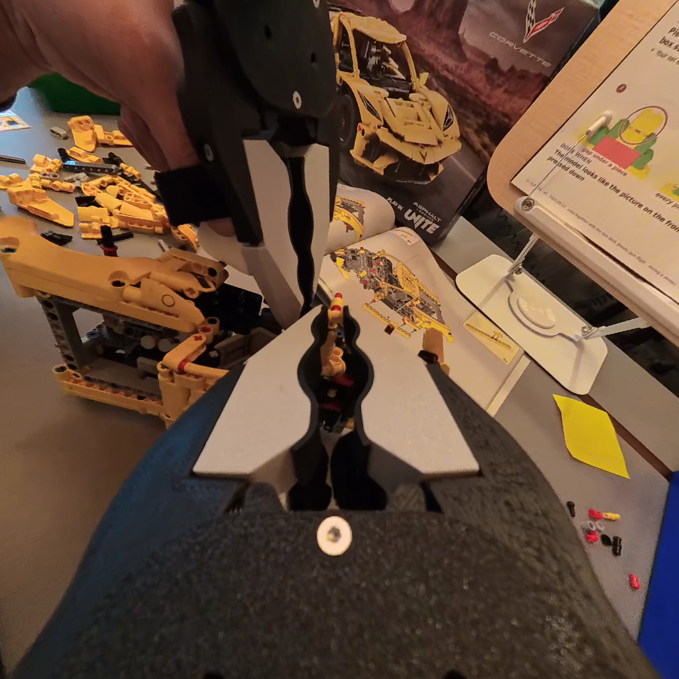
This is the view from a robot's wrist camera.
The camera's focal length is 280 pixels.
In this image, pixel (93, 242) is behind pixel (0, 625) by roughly 5.4 inches.
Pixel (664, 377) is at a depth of 66.3 inches.
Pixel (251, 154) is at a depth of 4.5 inches.
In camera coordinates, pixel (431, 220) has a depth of 16.9 inches.
